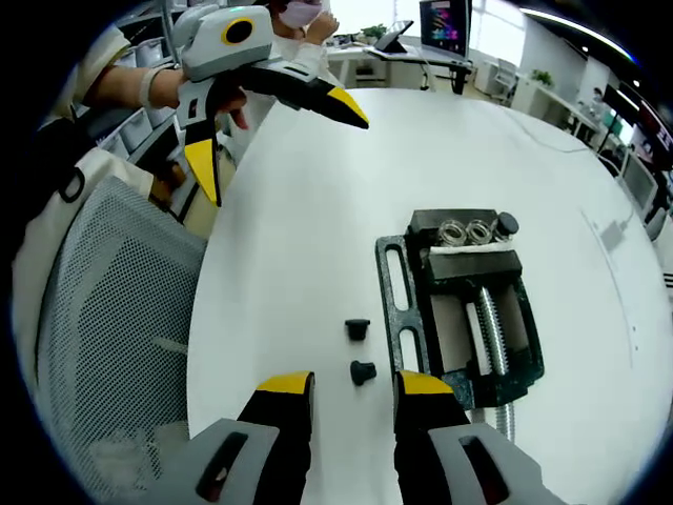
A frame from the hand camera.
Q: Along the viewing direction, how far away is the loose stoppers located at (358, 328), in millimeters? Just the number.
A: 154
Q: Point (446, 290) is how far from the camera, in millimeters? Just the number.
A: 144
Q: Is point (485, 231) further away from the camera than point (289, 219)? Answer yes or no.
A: no
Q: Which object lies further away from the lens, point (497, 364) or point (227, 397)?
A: point (227, 397)
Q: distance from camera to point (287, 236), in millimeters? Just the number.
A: 214
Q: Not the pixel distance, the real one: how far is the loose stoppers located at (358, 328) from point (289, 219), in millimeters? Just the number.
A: 136
